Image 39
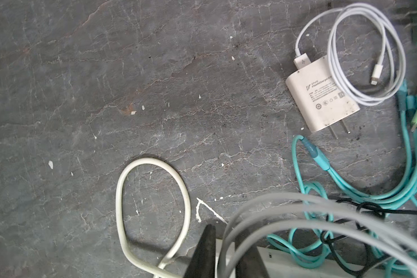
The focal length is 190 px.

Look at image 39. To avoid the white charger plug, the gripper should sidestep left.
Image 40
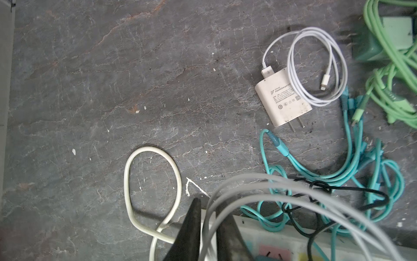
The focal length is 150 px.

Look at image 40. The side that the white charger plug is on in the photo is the right.
